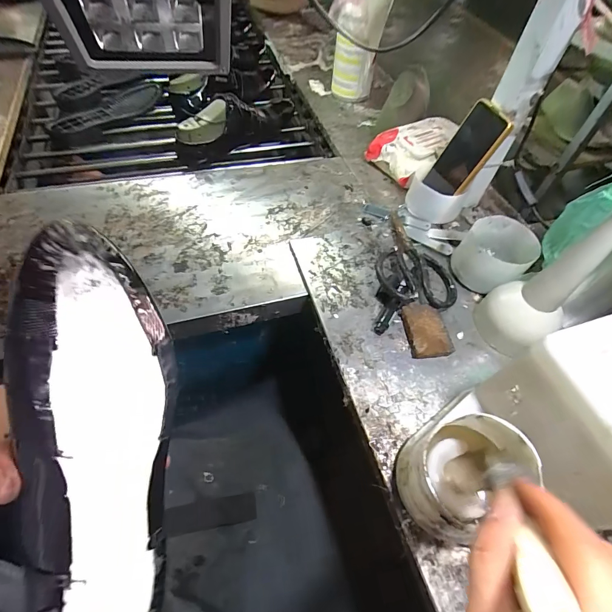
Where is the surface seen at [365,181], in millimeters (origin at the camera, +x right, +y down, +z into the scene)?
(105, -221, 629)

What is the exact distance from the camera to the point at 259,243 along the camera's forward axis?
0.526m

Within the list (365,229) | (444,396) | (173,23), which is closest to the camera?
(173,23)

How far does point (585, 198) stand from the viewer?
1.302 feet

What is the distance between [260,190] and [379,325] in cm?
31.3

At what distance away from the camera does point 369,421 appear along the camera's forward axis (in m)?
0.381

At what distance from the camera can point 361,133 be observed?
0.742 m

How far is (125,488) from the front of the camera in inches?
8.60

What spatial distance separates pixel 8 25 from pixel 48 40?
0.422 feet

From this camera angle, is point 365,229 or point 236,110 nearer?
point 365,229

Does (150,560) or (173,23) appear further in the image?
(173,23)

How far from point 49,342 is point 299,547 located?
425 mm

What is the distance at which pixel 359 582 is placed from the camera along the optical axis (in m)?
0.444

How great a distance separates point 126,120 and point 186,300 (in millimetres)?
591

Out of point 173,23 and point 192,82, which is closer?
point 173,23

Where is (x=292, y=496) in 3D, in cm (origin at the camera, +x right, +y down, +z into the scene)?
(-1.9, 26.4, 49.2)

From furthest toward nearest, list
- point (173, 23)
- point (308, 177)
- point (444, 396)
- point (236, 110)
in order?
point (236, 110) > point (308, 177) > point (444, 396) > point (173, 23)

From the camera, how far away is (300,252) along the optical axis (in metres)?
0.512

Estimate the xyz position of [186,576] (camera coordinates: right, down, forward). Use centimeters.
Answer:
(-12.9, 29.3, 38.4)

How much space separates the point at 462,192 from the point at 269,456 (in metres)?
0.474

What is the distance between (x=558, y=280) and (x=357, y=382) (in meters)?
0.240

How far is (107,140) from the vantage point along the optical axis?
796 millimetres

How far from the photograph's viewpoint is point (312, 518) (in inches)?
19.05
